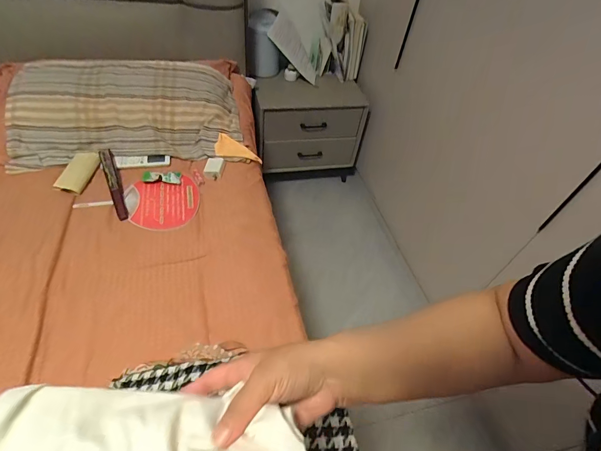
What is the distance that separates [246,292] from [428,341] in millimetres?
592

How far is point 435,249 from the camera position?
155.4cm

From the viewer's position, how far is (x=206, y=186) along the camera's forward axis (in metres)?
1.068

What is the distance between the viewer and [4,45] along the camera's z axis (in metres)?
1.624

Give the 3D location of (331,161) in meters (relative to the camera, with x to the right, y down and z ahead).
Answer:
(0.158, -0.328, 1.800)

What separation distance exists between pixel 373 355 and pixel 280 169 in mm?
1519

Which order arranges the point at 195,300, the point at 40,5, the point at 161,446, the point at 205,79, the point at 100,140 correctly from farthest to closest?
the point at 40,5 > the point at 205,79 > the point at 100,140 > the point at 195,300 > the point at 161,446

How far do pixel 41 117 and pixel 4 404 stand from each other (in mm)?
1116

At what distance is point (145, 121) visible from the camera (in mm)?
1139

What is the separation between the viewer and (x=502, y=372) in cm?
31.9

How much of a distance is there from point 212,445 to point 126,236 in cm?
77.9

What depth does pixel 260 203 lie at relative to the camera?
1054 millimetres

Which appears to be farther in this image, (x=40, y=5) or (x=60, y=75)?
(x=40, y=5)

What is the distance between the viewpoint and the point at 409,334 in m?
0.328

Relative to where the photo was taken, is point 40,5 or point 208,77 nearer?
point 208,77

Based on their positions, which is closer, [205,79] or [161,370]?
[161,370]

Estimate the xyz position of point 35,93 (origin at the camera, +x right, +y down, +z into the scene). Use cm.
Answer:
(-84.6, -42.0, 112.6)

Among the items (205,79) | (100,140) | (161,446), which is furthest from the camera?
(205,79)

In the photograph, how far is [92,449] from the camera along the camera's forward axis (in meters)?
0.244

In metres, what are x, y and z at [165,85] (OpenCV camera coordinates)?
(-0.469, -0.486, 1.228)

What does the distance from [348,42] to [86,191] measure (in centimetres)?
127.6

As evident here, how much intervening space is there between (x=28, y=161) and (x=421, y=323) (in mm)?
1217

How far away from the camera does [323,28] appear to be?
177.1cm
